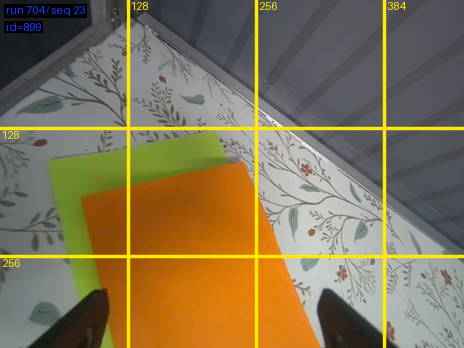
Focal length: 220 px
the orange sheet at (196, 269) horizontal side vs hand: left
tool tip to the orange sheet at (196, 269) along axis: 63 mm
